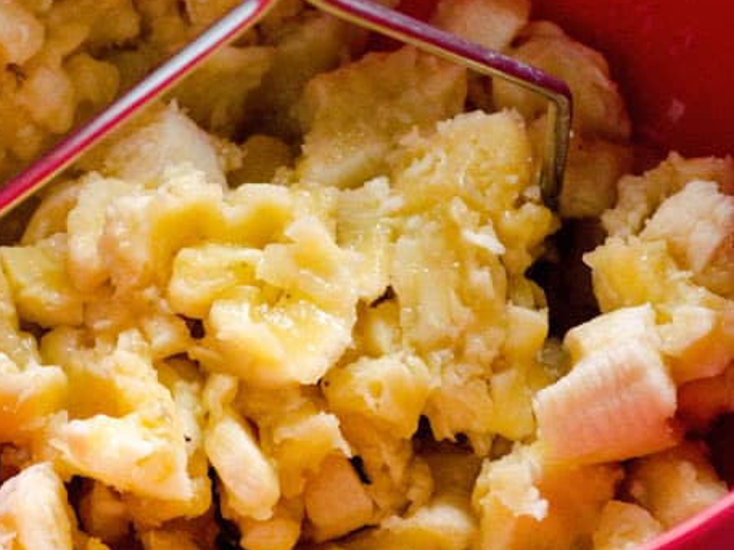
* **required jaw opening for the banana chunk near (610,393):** 2.7 cm.
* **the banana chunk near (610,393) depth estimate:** 62.2 cm.
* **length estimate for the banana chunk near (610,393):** 3.8 cm.
